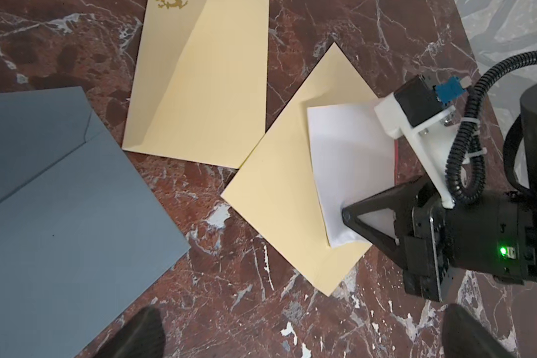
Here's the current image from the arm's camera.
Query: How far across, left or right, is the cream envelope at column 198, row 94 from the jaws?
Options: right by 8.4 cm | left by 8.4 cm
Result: left by 8.4 cm
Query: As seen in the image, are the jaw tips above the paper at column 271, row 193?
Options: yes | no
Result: no
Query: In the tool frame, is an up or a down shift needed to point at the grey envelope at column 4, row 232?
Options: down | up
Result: down
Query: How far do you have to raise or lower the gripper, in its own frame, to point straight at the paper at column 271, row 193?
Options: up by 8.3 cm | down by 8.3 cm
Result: down by 8.3 cm
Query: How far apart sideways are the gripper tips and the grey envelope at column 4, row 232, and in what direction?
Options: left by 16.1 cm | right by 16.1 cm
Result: left by 16.1 cm
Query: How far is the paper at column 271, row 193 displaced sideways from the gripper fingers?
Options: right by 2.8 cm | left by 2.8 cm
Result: left by 2.8 cm
